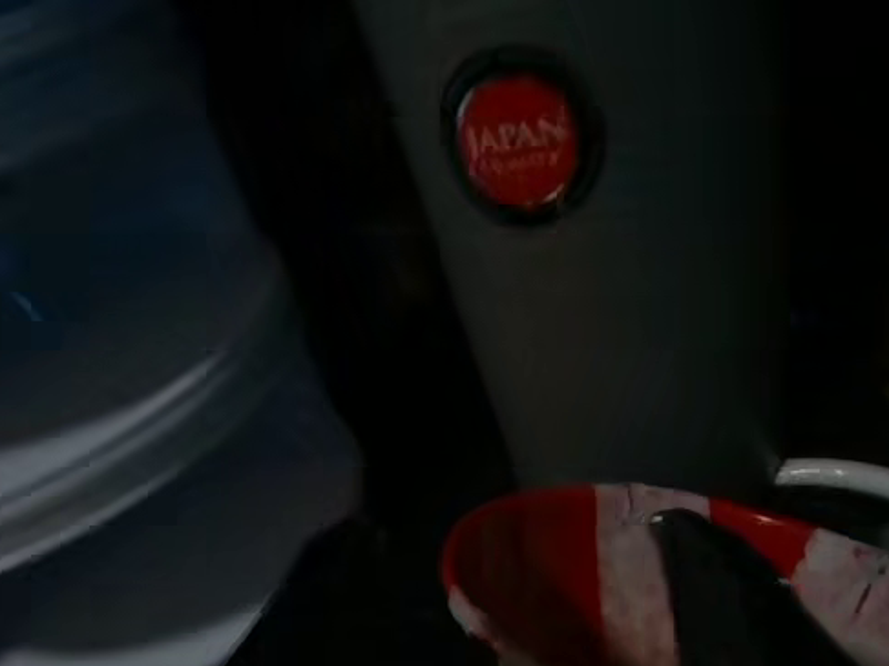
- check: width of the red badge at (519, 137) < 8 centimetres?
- Yes
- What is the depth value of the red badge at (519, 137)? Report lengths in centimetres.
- 18.9 centimetres
